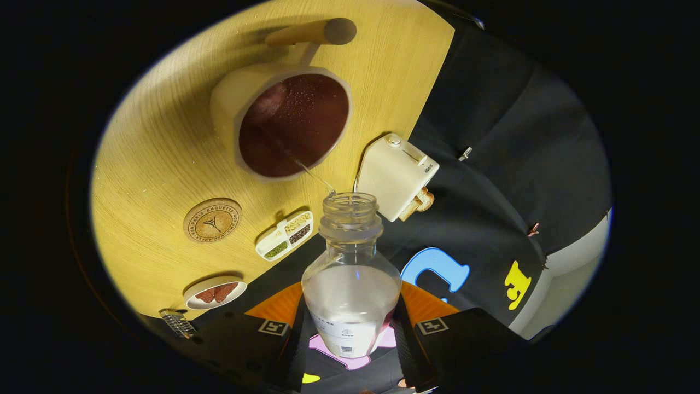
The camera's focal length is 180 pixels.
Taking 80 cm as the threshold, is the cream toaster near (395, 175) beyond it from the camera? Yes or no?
no
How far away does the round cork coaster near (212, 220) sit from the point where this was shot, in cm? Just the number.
17.2
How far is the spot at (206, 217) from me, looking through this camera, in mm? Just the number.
159
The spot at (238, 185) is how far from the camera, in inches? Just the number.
8.0
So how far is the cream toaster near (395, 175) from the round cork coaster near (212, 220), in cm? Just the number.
34.3
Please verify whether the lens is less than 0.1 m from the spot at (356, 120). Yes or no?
no
